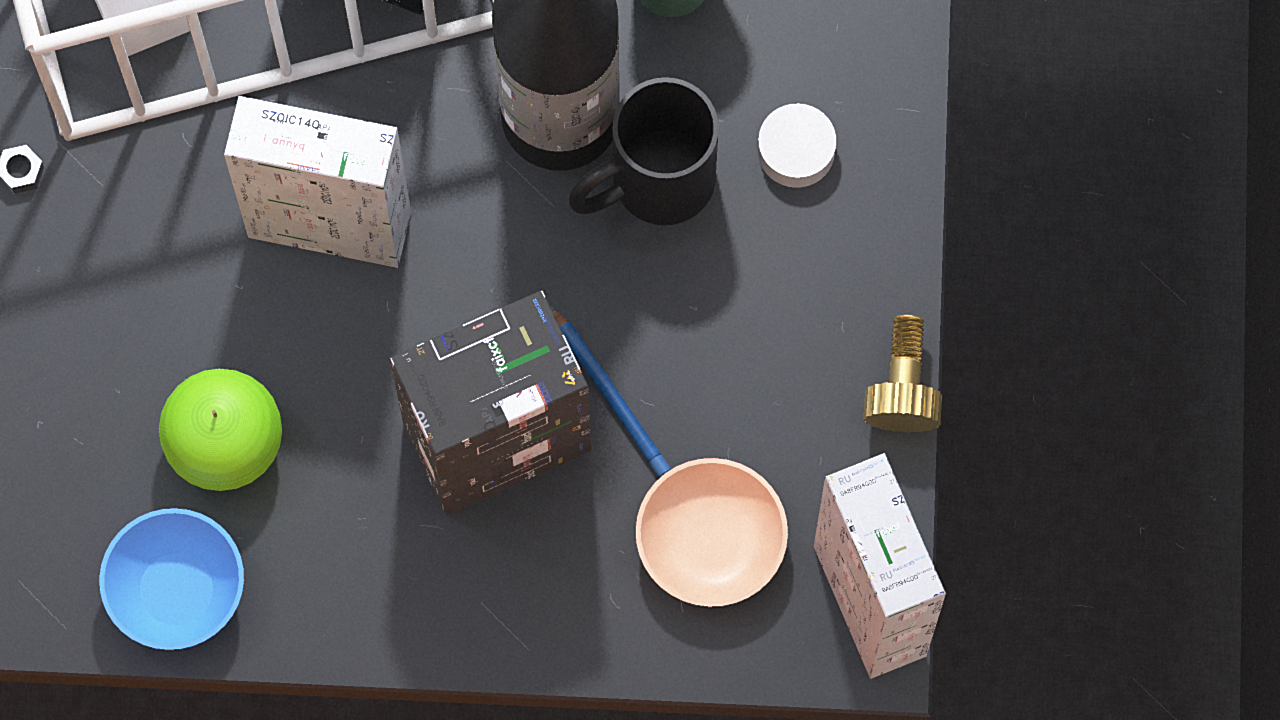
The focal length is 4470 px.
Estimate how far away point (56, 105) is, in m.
2.785
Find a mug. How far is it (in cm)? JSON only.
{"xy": [657, 155], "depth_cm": 284.7}
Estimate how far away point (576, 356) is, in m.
2.811
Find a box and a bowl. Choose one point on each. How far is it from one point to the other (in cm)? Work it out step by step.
Box: pixel (877, 566), depth ≈ 259.2 cm
Bowl: pixel (711, 532), depth ≈ 278.2 cm
Difference in the image plane ≈ 9.4 cm
Depth difference = 278.2 - 259.2 = 19.0 cm
Total distance = sqrt(difference in the image plane^2 + depth difference^2) = sqrt(9.4^2 + 19.0^2) = 21.2 cm
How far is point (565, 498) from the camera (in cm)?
279.2
